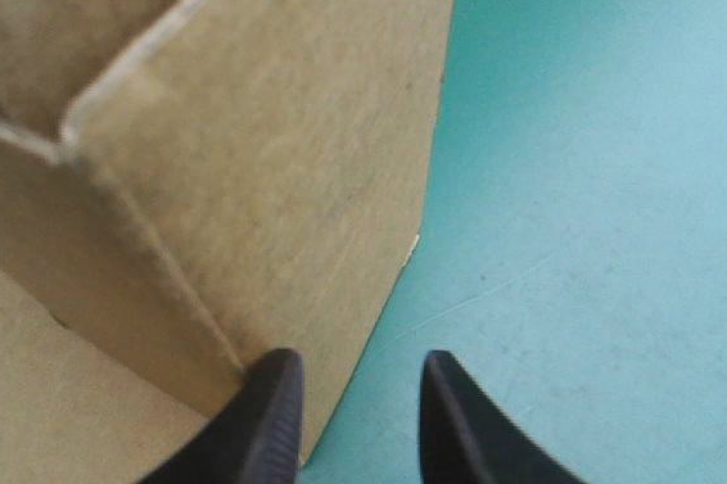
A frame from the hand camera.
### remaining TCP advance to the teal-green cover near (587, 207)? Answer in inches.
5.3

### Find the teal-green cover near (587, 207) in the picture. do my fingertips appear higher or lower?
Lower

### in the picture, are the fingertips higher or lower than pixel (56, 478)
Higher

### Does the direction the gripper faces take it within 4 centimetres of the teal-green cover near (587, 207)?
No

